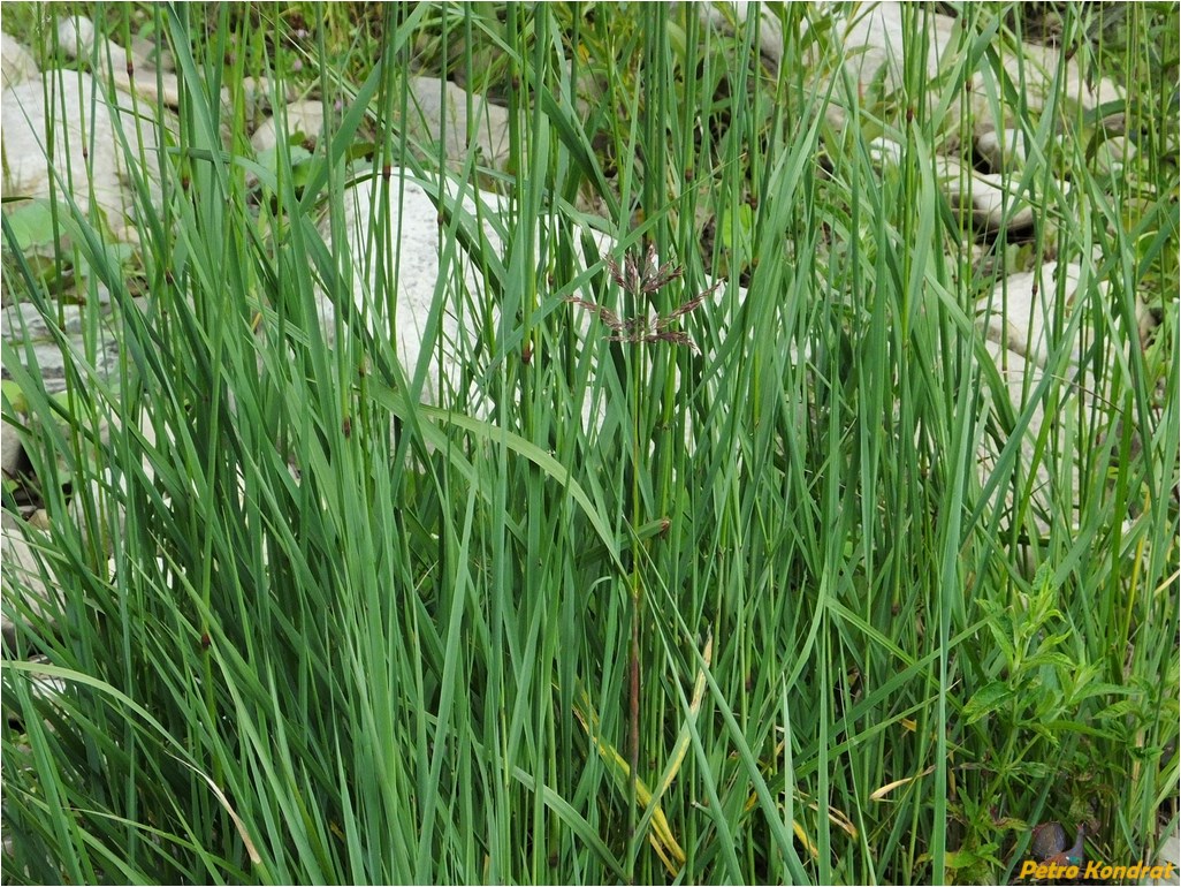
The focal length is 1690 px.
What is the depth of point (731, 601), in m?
1.438
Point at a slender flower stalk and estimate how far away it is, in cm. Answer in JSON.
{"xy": [642, 334], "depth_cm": 122.0}
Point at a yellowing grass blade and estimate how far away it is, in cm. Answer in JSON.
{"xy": [624, 785], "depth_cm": 140.9}
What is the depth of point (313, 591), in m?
1.355
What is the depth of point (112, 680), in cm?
149.9
